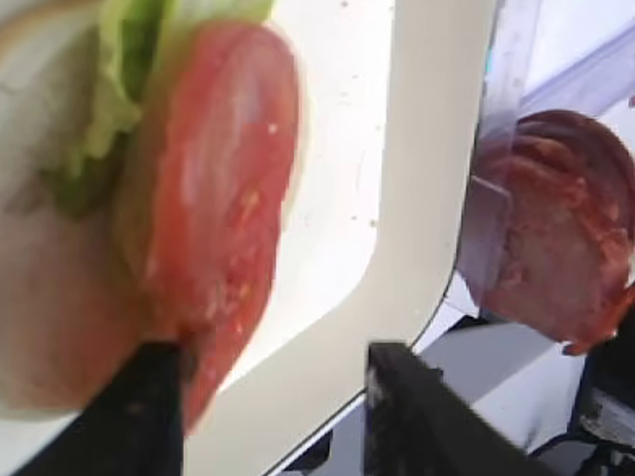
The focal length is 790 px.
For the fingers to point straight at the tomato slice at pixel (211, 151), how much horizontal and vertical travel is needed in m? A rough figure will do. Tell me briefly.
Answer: I'd say 0.01 m to the left and 0.03 m up.
